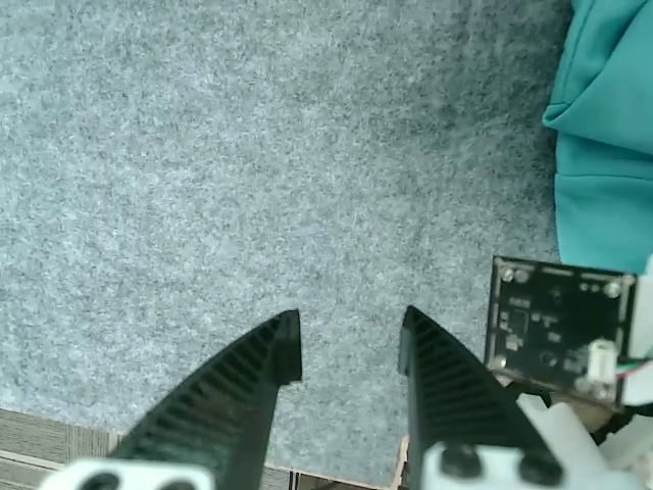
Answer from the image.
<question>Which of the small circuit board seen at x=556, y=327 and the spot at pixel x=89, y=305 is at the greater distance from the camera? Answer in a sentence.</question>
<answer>In this photo, of the small circuit board seen at x=556, y=327 and the spot at pixel x=89, y=305, the more distant one is the spot at pixel x=89, y=305.</answer>
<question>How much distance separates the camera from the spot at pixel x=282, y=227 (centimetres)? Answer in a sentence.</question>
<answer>From where the picture was taken, the spot at pixel x=282, y=227 is about 22.0 centimetres away.</answer>
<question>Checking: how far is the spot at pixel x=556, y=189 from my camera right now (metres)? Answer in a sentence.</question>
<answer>From where the picture was taken, the spot at pixel x=556, y=189 is about 0.198 metres away.</answer>
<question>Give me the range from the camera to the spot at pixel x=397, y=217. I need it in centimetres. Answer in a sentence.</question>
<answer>The distance between the lens and the spot at pixel x=397, y=217 is 21.3 centimetres.</answer>
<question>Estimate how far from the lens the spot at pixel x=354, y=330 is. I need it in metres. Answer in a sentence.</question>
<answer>The camera sees the spot at pixel x=354, y=330 at a depth of 0.232 metres.</answer>
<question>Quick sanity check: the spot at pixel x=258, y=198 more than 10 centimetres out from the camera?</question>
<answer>yes</answer>
